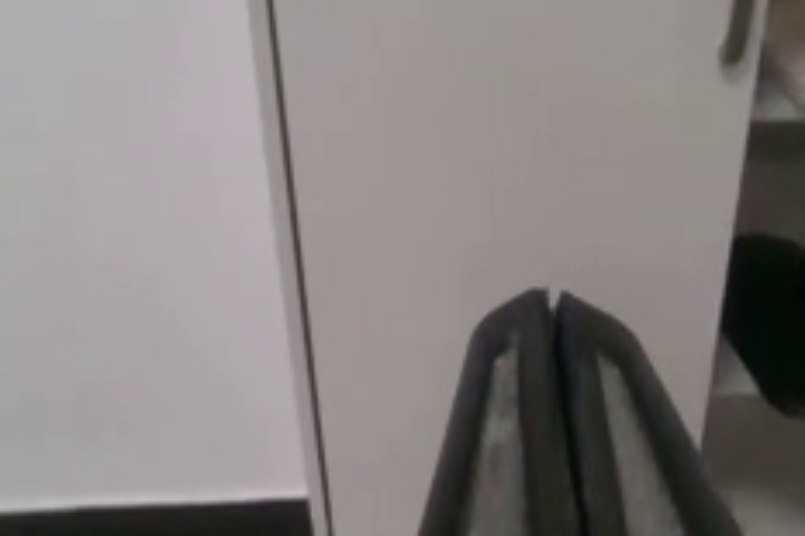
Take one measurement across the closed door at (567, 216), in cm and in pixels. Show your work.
True size ≈ 27.1 cm
Opposite edges: (292, 224), (734, 212)
Size in the image = √((734 − 292)² + (224 − 212)²) = 442 px
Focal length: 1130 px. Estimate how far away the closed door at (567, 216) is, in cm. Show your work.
Distance from the camera = focal length × true size ÷ size in the image = 1130 × 27.1 ÷ 442 = 69.3 cm
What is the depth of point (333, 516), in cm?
82.0
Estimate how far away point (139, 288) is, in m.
1.053
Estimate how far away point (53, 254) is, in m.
1.025
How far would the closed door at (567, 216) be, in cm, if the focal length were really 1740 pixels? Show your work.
Distance from the camera = focal length × true size ÷ size in the image = 1740 × 27.1 ÷ 442 = 106.7 cm
